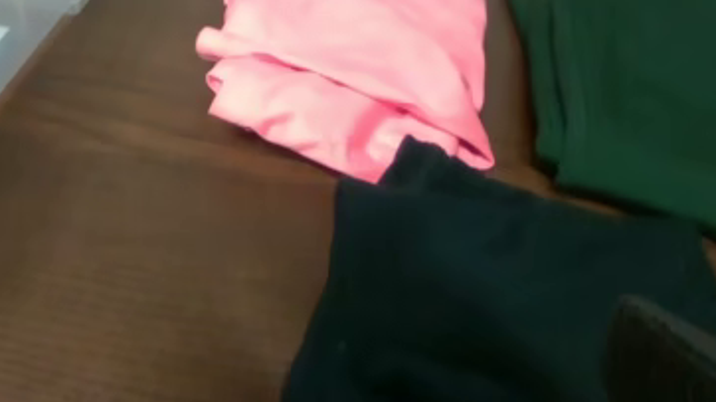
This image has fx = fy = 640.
Question: Along the tool's pointing axis, how far past the tip is the green garment near column 675, row 121 (centimetres)? Tell me briefly.
Answer: I'd say 23.5 cm.

Question: how much left or right till im lined up with the green garment near column 675, row 121
I need it in centimetres. Tell me briefly.
Answer: Roughly 20.6 cm right for the green garment near column 675, row 121.

Question: Which way, up or down in the wrist camera picture, should the jaws move so they point straight at the black garment near column 442, row 377? Tell me briefly.
Answer: I'd say down.

Question: sideways offset the black garment near column 442, row 377 vs gripper
I need it in centimetres. Tell me briefly.
Answer: Best guess: 5.4 cm right.

Question: Would the hand remain short of the black garment near column 442, row 377 following a 4 cm forward move along its axis?
Answer: Yep.

